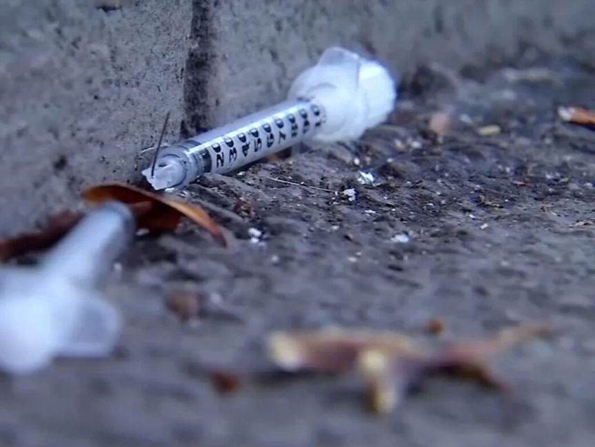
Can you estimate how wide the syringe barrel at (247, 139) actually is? About 9mm, judging by the image.
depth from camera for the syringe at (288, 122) Around 292mm.
